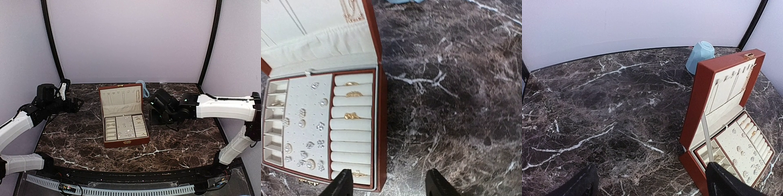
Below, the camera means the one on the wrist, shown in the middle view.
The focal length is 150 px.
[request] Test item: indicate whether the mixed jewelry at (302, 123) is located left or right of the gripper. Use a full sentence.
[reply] Aligning the TCP with the mixed jewelry at (302, 123) requires a shift to the left.
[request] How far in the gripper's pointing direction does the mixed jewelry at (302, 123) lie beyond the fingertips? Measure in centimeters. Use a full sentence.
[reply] The mixed jewelry at (302, 123) lies ahead of the gripper tips, along the gripper axis, by 9.6 cm.
